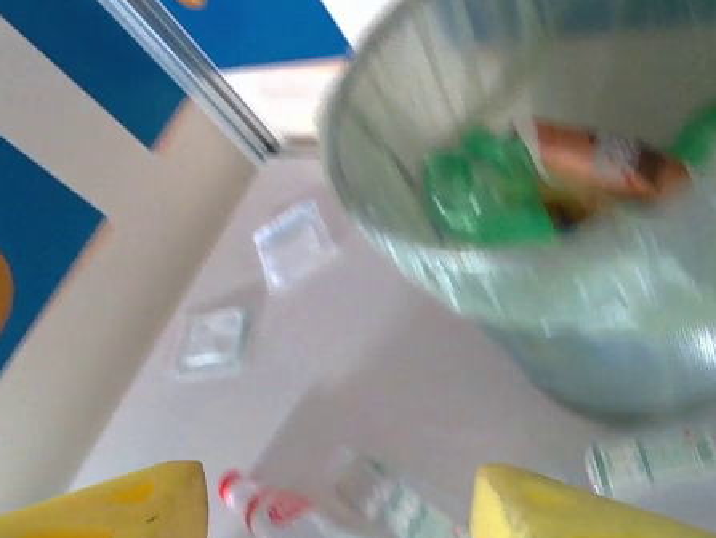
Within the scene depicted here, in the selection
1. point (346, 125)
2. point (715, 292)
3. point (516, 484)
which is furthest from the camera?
point (346, 125)

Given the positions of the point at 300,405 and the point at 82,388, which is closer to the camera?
the point at 300,405

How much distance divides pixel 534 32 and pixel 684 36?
0.096 m

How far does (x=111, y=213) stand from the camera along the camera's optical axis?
80.8 centimetres

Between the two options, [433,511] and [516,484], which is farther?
[433,511]

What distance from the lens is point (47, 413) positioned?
0.778m

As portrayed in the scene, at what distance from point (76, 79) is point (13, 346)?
0.332 m

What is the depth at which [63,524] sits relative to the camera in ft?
0.229

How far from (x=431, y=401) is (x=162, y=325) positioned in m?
0.459

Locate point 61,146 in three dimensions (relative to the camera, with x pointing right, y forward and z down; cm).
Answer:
(-35.9, 74.4, -14.9)

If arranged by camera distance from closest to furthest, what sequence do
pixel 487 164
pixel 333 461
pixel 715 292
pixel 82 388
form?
pixel 715 292 → pixel 487 164 → pixel 333 461 → pixel 82 388

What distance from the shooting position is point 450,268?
286mm

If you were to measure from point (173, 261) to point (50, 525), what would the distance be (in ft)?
2.795

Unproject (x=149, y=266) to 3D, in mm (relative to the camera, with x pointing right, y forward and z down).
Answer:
(-289, 861, -3)

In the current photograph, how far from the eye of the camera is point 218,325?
2.513 ft

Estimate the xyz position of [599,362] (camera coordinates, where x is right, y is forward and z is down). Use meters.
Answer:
(0.145, 0.384, 0.056)

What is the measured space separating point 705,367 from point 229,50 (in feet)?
2.145

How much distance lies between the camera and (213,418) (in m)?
0.696

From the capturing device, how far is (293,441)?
24.63 inches

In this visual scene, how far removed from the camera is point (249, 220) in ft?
2.837

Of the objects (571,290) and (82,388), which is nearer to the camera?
(571,290)

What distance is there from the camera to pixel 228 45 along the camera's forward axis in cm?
79.4

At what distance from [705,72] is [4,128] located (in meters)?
0.687
